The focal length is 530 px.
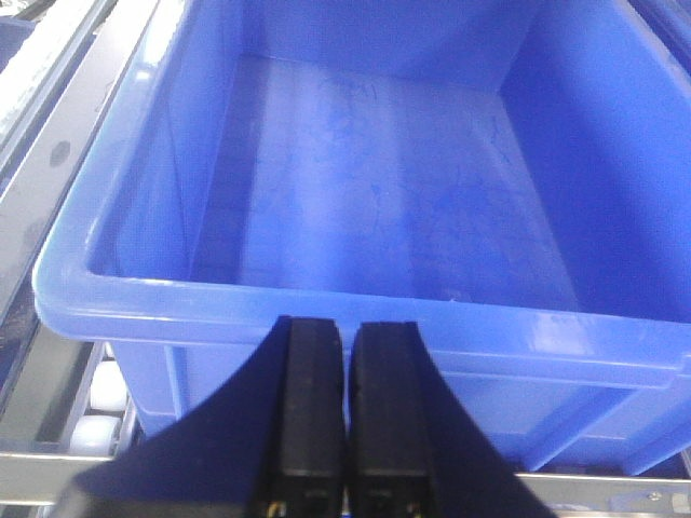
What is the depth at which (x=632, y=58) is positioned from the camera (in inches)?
15.96

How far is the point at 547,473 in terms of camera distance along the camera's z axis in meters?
0.33

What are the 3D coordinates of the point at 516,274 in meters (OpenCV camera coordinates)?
(0.153, 0.032, 0.449)

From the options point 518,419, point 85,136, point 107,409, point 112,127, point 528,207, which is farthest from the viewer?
point 528,207

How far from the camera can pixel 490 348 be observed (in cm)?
19.5

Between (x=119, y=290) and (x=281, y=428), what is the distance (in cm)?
12.0

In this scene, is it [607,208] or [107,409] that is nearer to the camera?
[107,409]

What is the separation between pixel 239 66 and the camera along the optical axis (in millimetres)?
585

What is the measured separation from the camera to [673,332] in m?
0.21

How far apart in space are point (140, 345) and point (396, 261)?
0.26m

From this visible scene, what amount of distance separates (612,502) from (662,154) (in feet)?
0.75

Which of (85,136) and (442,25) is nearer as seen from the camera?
(85,136)

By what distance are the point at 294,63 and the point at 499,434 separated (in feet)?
1.50

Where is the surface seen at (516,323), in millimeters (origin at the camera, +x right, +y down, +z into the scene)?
(70, 33, 204)

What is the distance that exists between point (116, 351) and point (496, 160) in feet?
1.44

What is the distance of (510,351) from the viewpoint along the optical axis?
196 millimetres

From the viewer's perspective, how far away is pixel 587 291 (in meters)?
0.43

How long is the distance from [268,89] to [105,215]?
1.284ft

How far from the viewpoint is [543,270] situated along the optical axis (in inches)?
17.99

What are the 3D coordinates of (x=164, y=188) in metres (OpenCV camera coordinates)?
(-0.092, -0.026, 0.294)

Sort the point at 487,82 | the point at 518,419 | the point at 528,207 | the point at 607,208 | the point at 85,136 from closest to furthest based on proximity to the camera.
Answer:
the point at 518,419 → the point at 607,208 → the point at 85,136 → the point at 528,207 → the point at 487,82

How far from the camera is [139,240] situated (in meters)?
0.25

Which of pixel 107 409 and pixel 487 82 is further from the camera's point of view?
pixel 487 82
